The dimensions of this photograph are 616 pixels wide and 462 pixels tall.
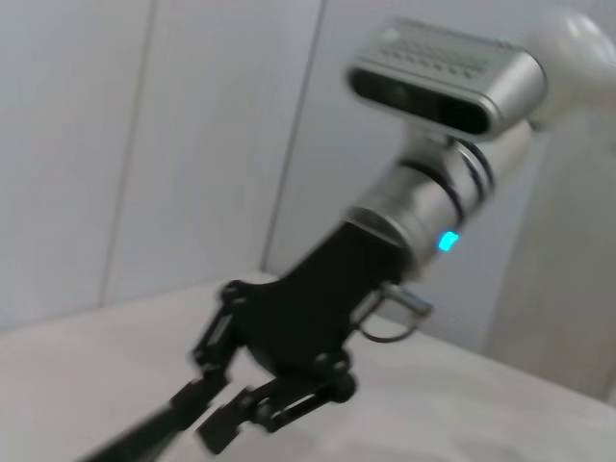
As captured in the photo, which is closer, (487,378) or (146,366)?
(146,366)

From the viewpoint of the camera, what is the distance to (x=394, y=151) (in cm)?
92.9

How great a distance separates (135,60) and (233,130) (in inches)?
9.23

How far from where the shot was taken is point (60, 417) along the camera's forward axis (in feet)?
1.479

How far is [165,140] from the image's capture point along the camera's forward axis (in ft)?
2.328

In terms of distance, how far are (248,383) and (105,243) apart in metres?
0.234

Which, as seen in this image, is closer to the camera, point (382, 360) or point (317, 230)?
point (382, 360)

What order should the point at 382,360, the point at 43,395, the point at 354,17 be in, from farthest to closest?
the point at 354,17 → the point at 382,360 → the point at 43,395

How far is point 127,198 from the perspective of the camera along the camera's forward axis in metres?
0.680

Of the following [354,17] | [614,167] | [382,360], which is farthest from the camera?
[614,167]

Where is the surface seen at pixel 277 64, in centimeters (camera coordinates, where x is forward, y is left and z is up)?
(89.9, 3.7, 25.8)

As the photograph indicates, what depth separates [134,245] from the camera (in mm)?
719

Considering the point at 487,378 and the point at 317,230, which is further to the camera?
the point at 317,230

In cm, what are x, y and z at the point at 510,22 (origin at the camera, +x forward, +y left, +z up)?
(85.6, -30.2, 30.6)

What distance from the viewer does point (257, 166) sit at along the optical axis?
37.04 inches

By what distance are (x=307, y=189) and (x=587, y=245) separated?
91.6cm

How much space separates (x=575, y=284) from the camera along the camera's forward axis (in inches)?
60.87

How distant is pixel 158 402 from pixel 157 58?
0.372m

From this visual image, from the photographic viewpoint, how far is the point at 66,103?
1.835ft

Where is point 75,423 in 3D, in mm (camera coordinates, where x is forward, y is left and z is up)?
(449, 171, -144)

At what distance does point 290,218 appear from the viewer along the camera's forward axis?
39.23 inches

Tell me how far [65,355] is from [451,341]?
2.008ft

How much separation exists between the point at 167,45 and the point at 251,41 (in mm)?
183
